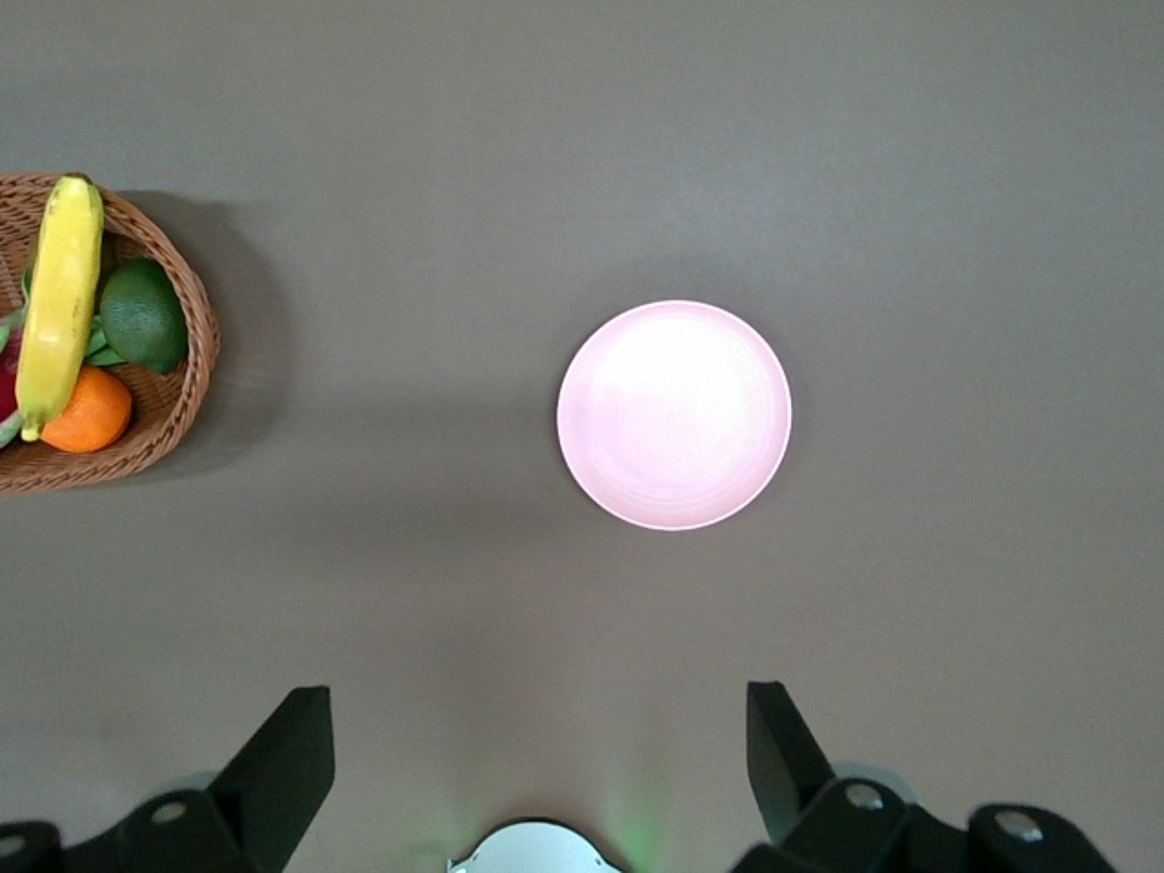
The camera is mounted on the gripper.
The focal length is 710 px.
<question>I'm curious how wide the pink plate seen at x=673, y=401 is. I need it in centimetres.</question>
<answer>19.6</answer>
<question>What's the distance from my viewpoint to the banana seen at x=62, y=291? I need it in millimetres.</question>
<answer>523</answer>
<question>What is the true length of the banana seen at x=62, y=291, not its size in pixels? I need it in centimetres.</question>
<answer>20.1</answer>
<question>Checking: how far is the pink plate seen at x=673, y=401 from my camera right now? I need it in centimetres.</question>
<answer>61.1</answer>
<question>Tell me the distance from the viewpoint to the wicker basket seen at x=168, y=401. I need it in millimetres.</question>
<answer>611</answer>
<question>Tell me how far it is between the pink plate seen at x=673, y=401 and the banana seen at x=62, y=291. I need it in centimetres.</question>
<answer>48.3</answer>
